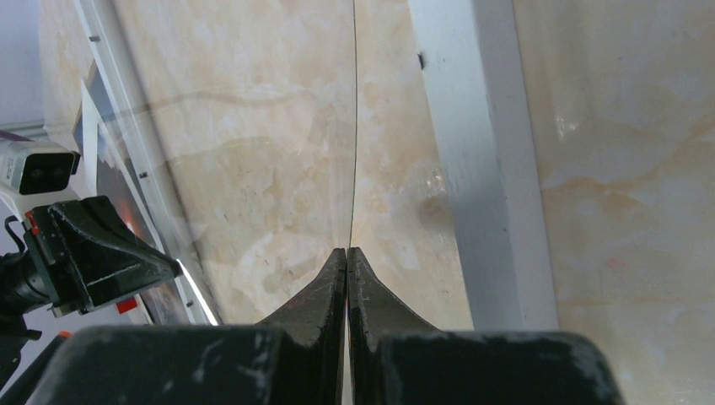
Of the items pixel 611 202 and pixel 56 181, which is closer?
pixel 611 202

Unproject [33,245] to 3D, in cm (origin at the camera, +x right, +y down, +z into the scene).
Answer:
(-27.7, 3.5, 30.7)

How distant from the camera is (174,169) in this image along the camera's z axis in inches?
13.27

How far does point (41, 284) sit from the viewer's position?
12.85 inches

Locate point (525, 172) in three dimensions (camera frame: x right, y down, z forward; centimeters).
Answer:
(5.3, -1.0, 11.5)

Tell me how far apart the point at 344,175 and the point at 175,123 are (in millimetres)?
197

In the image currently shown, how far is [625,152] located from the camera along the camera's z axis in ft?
0.32

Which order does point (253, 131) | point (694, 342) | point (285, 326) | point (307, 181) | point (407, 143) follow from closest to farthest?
point (285, 326), point (694, 342), point (407, 143), point (307, 181), point (253, 131)

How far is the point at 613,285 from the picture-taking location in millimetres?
111

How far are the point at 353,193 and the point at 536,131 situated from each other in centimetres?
9.0

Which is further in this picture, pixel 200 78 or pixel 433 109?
pixel 200 78

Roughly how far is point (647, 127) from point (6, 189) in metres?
0.44

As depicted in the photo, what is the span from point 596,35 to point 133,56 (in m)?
0.36

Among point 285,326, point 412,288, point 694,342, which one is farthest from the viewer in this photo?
point 412,288

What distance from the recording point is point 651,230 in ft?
0.33

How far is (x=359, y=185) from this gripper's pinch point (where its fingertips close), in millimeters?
39

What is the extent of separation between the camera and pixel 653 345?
0.11m

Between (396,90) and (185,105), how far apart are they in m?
0.20

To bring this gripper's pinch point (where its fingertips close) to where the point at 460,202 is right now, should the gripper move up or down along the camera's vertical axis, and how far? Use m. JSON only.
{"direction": "up", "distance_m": 0.022}

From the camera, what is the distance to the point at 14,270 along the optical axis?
331 mm

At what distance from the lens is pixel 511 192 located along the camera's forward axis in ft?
0.38

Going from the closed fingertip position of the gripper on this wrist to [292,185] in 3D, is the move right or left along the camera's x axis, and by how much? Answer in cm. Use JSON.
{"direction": "left", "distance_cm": 3.4}

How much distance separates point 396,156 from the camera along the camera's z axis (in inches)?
6.03

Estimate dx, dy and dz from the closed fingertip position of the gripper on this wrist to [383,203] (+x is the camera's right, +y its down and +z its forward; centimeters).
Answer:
(1.6, -2.1, 1.8)

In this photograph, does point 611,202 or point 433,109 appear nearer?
point 611,202

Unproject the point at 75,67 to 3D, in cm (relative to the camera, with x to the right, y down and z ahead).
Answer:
(-36.9, -18.0, 47.0)
